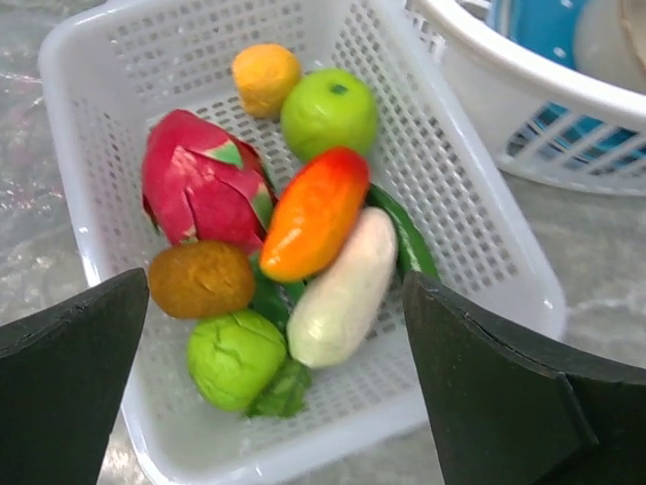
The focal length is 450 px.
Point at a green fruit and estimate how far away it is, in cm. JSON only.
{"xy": [236, 351], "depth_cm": 29.1}
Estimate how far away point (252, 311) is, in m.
0.31
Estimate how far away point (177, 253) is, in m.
0.29
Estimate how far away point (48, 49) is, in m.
0.33
